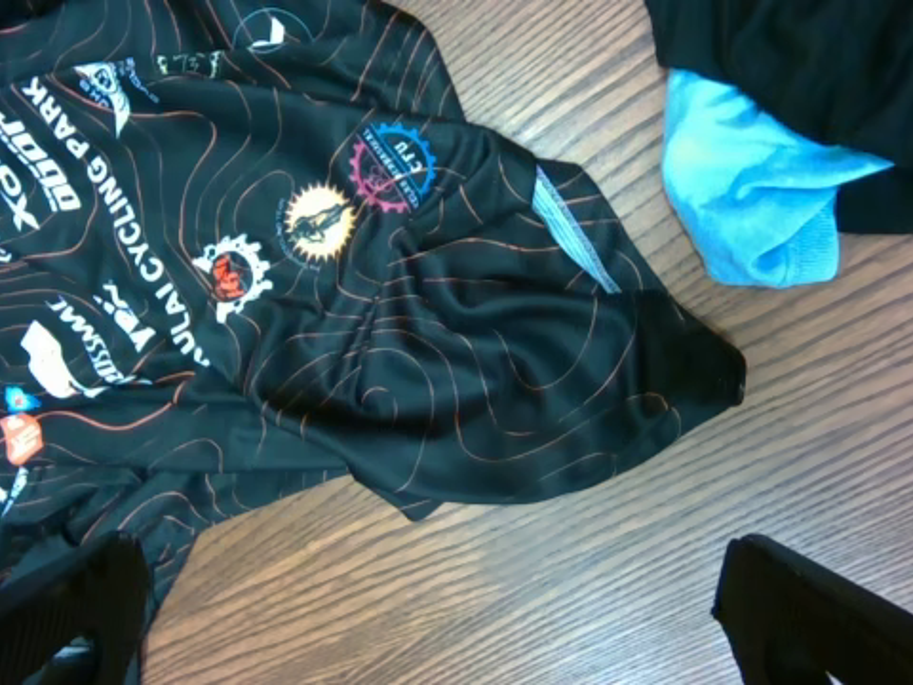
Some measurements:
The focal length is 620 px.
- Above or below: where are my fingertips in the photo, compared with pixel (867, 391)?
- below
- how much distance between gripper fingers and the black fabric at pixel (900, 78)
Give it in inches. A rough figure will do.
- 9 inches
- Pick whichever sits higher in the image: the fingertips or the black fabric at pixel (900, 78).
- the black fabric at pixel (900, 78)
